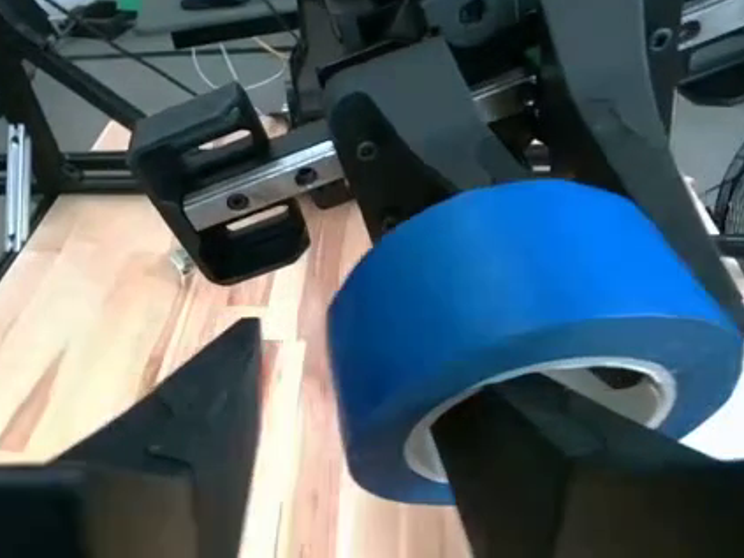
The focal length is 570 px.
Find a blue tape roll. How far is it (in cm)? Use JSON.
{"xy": [532, 279], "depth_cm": 7.4}
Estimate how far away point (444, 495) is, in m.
0.104
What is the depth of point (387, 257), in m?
0.086
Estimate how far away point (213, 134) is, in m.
0.142
